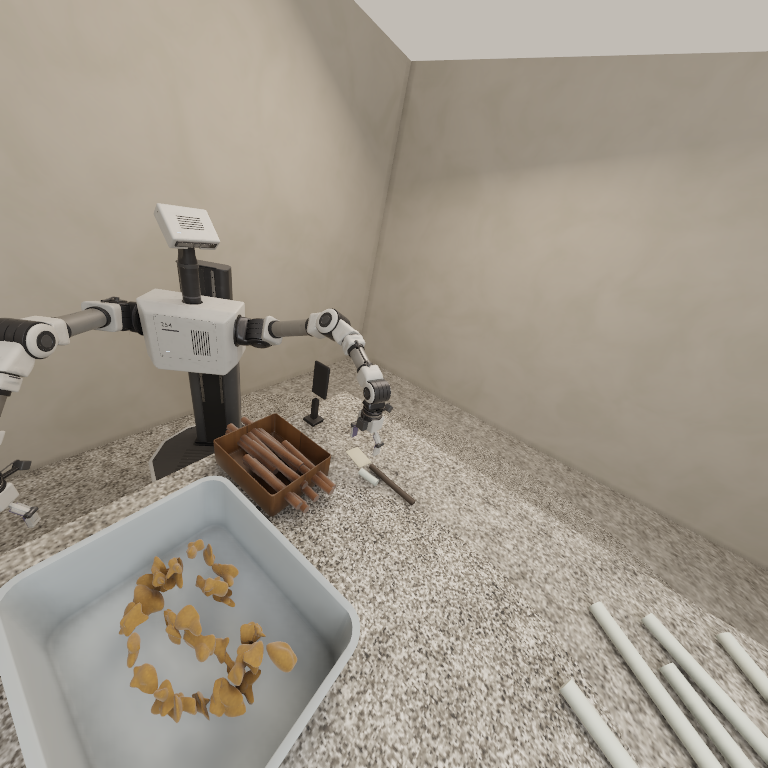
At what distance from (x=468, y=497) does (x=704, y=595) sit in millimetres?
2006

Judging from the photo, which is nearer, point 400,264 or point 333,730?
point 333,730

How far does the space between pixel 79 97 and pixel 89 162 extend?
0.215m

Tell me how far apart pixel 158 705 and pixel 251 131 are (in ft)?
7.588

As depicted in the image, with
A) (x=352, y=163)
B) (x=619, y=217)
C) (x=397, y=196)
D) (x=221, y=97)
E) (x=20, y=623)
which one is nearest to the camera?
(x=20, y=623)

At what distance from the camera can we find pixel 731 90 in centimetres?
153.2

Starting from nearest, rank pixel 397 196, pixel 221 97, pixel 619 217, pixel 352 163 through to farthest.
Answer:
pixel 221 97, pixel 619 217, pixel 352 163, pixel 397 196

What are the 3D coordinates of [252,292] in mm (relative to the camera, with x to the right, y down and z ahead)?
(-948, -660, 2119)

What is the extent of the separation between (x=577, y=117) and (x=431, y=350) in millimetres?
1923

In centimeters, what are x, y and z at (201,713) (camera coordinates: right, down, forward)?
(-27.2, 49.2, 43.9)

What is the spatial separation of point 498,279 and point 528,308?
1.126 ft

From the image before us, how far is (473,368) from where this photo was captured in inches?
110.44

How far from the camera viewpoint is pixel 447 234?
256.8 cm

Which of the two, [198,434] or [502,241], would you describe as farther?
[502,241]

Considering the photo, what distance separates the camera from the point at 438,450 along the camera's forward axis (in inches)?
46.58

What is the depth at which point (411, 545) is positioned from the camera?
815 millimetres

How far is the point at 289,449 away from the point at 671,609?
1.183 metres

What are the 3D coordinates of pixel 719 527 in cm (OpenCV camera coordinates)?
(240.4, 102.8, 210.6)

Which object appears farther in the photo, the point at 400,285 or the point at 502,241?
the point at 400,285

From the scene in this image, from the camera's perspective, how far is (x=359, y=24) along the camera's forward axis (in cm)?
188.5

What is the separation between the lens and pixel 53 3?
1.028m

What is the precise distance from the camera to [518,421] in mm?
2711

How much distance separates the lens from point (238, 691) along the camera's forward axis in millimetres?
450
